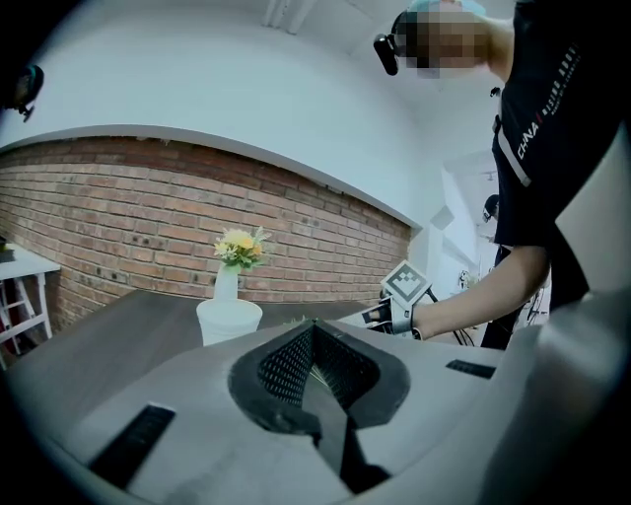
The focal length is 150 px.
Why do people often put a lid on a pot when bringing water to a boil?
A lid traps heat, so the water boils faster.
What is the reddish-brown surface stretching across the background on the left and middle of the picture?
A brick wall
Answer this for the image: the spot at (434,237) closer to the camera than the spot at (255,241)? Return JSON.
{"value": false}
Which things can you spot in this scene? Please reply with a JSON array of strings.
["flowers", "white vase", "white pot", "table", "brick wall", "person in a dark shirt", "black-and-white square marker", "black gripper fingers", "white stand"]
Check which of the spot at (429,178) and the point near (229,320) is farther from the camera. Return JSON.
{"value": "spot at (429,178)"}
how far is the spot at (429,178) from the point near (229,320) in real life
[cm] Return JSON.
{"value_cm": 181.2}
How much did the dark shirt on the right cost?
I can't tell the shirt's price from a photo.
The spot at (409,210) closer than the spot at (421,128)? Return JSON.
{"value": true}
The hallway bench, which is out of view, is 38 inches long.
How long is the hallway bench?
38 inches
